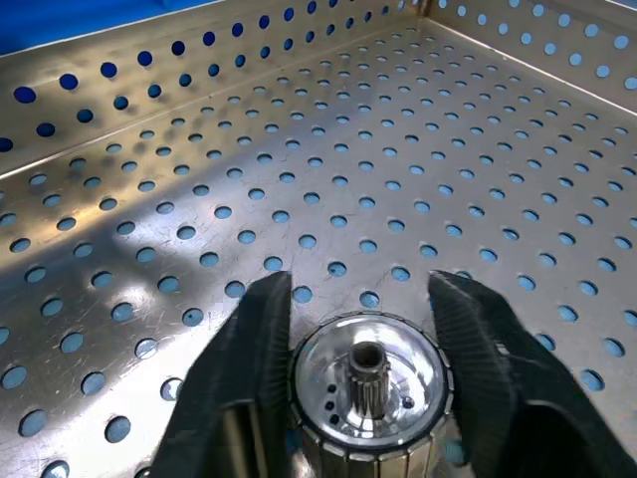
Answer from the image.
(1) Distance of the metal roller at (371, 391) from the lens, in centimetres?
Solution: about 7.3 cm
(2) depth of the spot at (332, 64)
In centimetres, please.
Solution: about 21.0 cm
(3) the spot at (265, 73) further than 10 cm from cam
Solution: yes
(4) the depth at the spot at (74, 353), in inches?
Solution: about 4.2 in
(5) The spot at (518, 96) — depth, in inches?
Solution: about 7.8 in
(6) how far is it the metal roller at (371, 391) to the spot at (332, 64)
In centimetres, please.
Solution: about 18.4 cm
